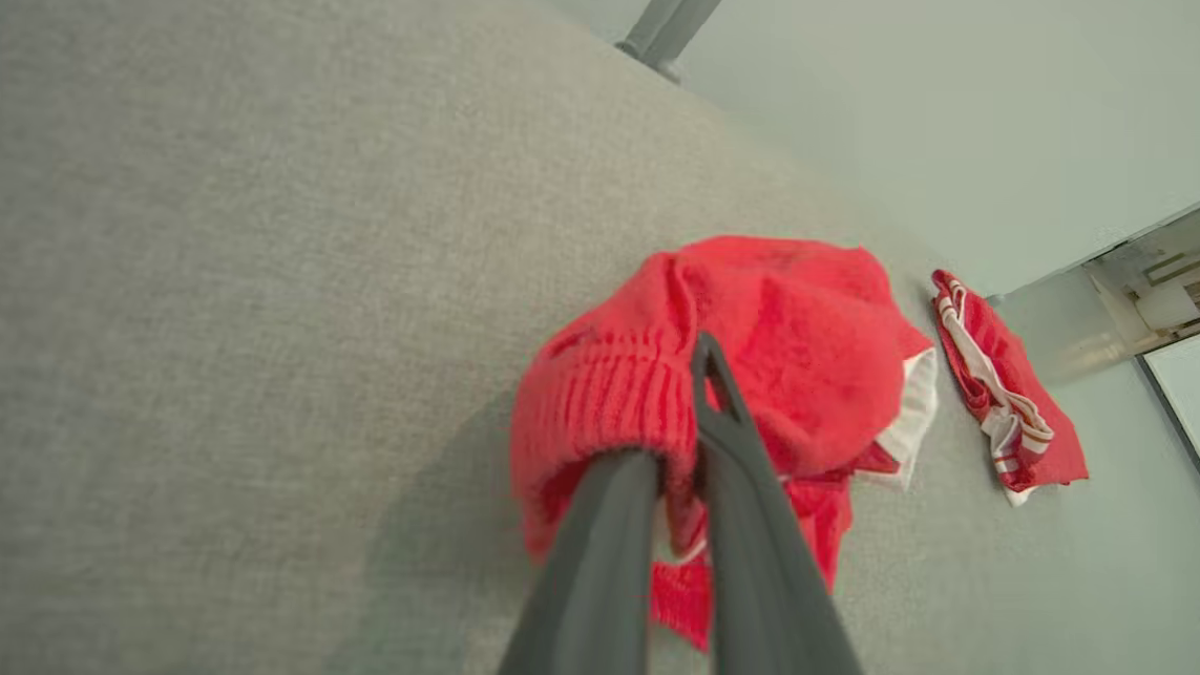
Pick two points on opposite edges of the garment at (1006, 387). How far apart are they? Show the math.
Actual size ≈ 18.5 cm
Endpoints: (960, 281), (1049, 483)
Apparent size = sqrt((1049 - 960)^2 + (483 - 281)^2) = 221 px
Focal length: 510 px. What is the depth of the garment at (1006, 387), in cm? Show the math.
Distance = focal length * actual size / apparent size = 510 * 18.5 / 221 = 42.7 cm
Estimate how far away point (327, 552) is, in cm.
13.5
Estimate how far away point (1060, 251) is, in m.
1.056
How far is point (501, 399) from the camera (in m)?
0.180
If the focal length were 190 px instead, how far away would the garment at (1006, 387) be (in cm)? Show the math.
Distance = focal length * actual size / apparent size = 190 * 18.5 / 221 = 15.9 cm
